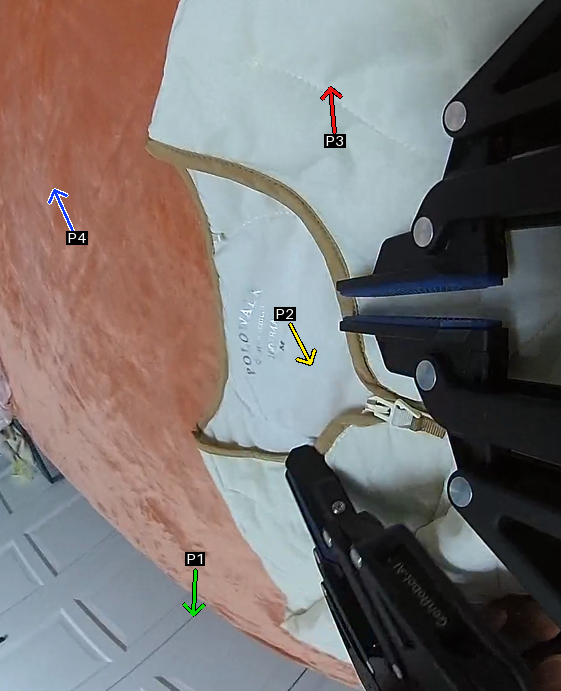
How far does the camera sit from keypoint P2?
150 mm
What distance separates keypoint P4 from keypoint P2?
237 mm
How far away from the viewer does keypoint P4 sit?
231 mm
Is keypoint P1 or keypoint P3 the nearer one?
Keypoint P3
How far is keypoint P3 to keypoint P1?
1314 mm
